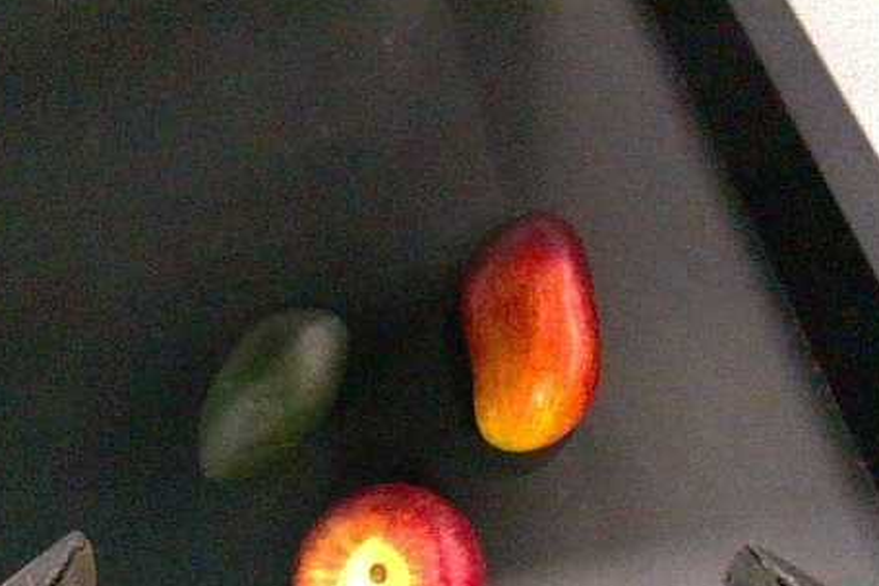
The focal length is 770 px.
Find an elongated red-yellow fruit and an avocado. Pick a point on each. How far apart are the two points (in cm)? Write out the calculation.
Elongated red-yellow fruit: at (531, 327), depth ≈ 35.2 cm
Avocado: at (275, 391), depth ≈ 36.2 cm
Gap across the image ≈ 12.1 cm
Depth gap = 36.2 - 35.2 = 1.0 cm
Distance = √(gap across the image² + depth gap²) = √(12.1² + 1.0²) = 12.1 cm
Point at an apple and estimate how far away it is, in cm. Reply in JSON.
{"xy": [390, 579], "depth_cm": 30.2}
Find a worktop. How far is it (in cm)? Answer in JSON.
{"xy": [20, 175], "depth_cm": 50.6}
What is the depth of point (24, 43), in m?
0.56
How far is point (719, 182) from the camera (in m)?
0.42
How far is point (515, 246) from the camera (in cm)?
37.0
